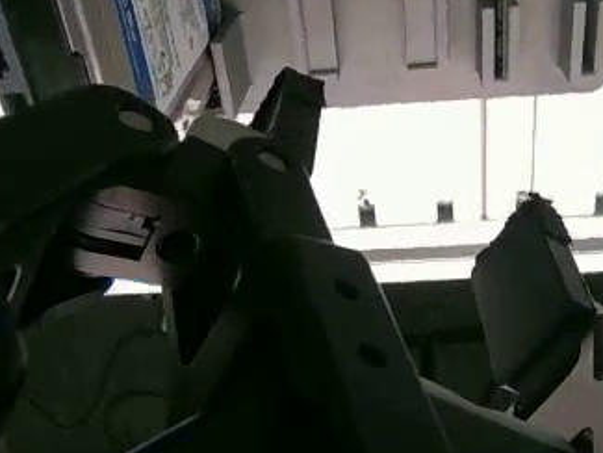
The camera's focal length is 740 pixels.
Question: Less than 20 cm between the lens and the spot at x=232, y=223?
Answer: Yep.

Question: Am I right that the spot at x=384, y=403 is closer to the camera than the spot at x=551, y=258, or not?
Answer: Yep.

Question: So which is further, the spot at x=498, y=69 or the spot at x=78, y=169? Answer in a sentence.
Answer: It would be the spot at x=498, y=69.

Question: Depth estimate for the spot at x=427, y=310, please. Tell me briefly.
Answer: About 140.8 cm.

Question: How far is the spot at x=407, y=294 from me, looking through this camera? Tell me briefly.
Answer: 139.3 cm or so.

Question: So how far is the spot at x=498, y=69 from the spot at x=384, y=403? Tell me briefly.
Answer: Around 25.2 cm, point to point.

